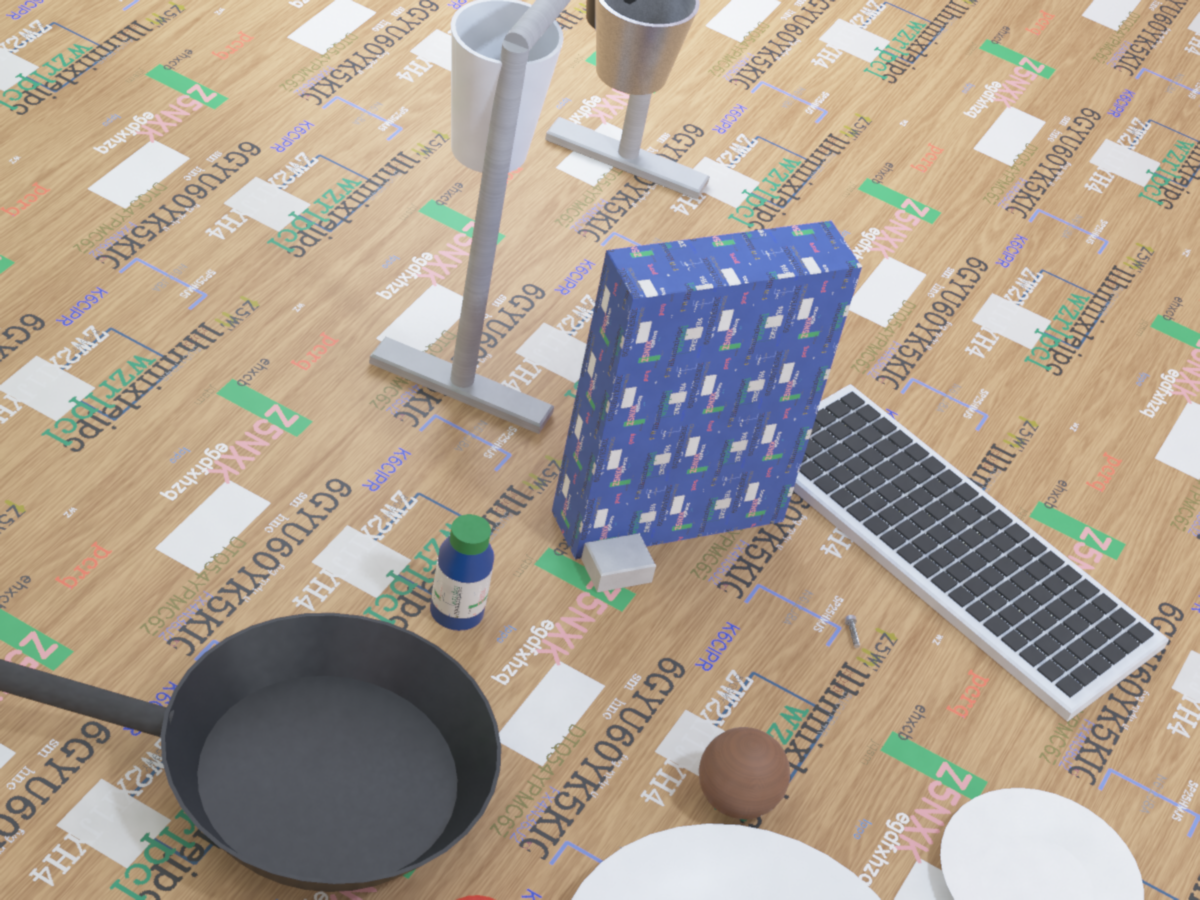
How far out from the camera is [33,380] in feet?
6.347

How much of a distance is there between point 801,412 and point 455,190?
494 millimetres

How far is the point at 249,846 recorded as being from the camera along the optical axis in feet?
5.388

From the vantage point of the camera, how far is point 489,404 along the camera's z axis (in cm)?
198.4

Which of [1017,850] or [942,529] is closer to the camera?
[1017,850]

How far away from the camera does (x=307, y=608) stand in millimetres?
1809

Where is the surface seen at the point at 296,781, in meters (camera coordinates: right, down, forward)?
(-0.217, 0.237, 1.687)

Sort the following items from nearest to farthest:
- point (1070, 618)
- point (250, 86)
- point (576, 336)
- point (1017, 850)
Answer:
point (1017, 850) → point (1070, 618) → point (576, 336) → point (250, 86)

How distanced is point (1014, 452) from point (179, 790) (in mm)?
818

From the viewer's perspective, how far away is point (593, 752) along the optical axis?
175.4 centimetres

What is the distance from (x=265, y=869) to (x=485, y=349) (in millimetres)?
607

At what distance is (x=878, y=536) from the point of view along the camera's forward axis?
194.2cm

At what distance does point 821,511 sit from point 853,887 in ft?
1.275

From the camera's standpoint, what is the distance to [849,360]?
2.113 metres

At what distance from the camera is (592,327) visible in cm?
177.6

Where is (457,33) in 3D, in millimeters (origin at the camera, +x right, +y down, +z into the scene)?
(-109, -319, 1808)

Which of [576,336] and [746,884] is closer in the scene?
[746,884]
